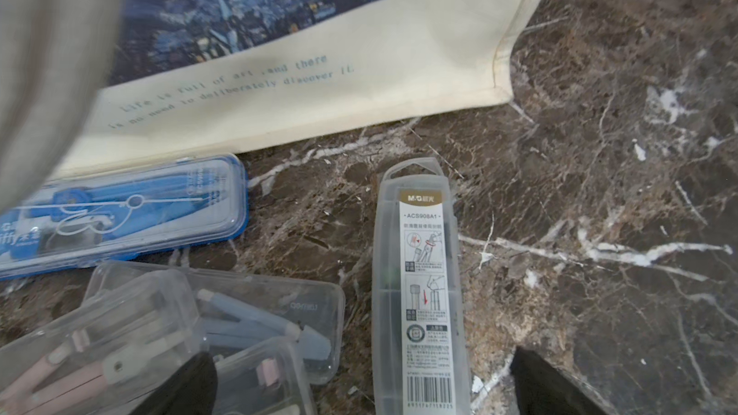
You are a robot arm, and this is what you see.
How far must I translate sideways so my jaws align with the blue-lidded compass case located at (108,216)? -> 14.9cm to the left
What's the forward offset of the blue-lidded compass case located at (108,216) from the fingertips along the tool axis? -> 9.3cm
